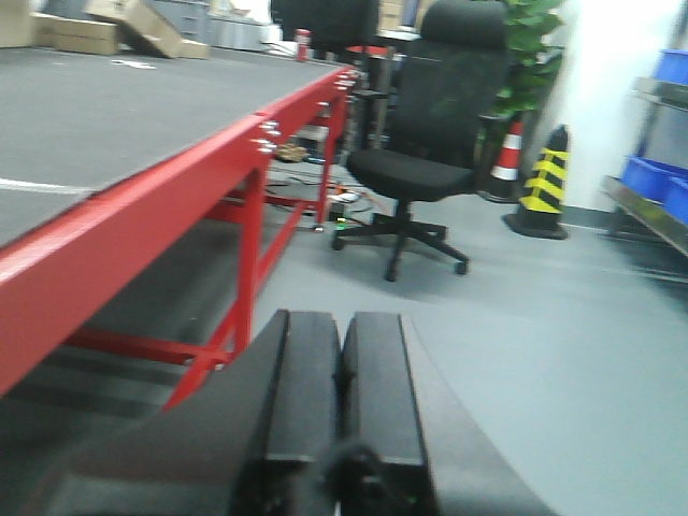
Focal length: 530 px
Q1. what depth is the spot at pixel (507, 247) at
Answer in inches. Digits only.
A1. 107.3

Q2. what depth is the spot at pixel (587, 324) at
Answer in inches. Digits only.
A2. 82.2

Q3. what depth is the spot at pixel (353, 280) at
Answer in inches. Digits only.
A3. 86.2

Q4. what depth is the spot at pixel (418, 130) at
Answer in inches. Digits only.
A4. 98.1

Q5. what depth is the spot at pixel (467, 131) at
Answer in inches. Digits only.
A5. 95.0

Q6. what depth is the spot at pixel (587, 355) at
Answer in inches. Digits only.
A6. 74.1

